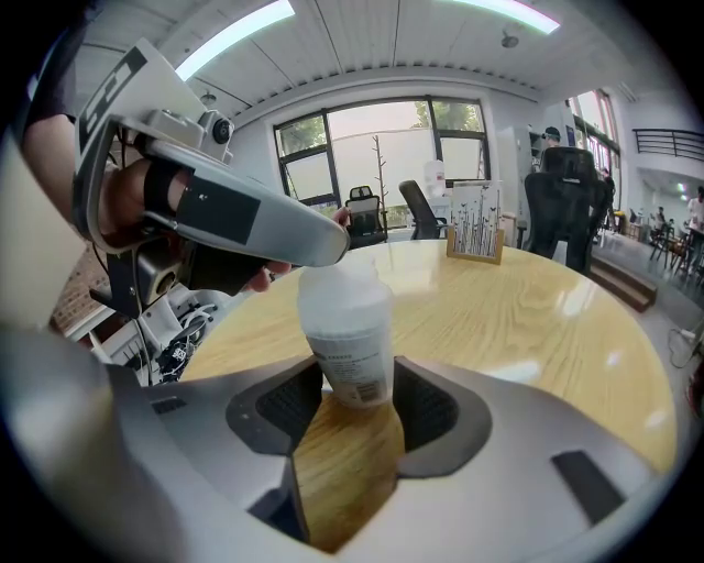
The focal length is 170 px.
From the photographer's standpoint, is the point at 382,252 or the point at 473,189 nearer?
the point at 473,189

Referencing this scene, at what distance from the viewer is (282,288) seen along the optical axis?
0.297 m

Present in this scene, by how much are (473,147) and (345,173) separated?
2232mm

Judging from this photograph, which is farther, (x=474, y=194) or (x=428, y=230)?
(x=428, y=230)

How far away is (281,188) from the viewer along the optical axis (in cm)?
253.5

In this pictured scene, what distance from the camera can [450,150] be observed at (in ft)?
6.902

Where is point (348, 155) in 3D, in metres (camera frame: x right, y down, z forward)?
(-0.120, -1.966, 2.333)

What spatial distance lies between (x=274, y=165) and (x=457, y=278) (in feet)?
10.515

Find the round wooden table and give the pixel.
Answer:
(528, 308)

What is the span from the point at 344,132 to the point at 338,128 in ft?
0.459

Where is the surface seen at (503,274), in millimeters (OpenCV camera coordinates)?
(234, -4, 212)

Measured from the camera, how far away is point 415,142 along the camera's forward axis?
2.135 meters

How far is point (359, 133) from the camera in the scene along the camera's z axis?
7.122 ft

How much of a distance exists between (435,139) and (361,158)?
4.084ft

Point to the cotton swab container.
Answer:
(349, 353)

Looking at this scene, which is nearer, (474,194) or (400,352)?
(400,352)

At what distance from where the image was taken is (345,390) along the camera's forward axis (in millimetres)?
85

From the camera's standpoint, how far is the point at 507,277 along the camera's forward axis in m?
0.201

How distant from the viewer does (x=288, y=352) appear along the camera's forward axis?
0.497ft
